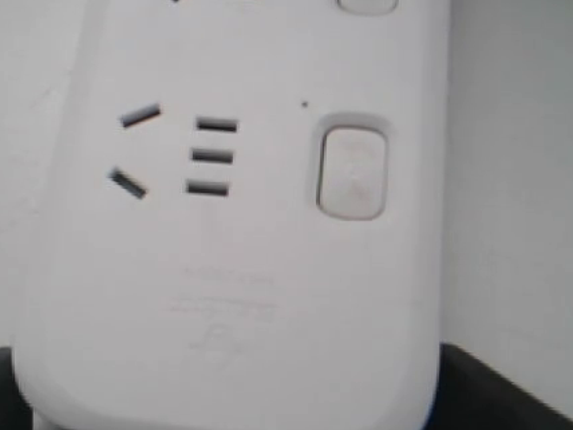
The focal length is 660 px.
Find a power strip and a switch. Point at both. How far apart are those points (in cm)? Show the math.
Power strip: at (232, 302), depth ≈ 10.0 cm
Switch: at (351, 193), depth ≈ 10.6 cm
Gap in the image plane ≈ 2.6 cm
Depth gap = 10.6 - 10.0 = 0.6 cm
Distance = √(gap in the image plane² + depth gap²) = √(2.6² + 0.6²) = 2.7 cm
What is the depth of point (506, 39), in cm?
15.8
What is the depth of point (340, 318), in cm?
9.8
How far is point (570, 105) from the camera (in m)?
0.15
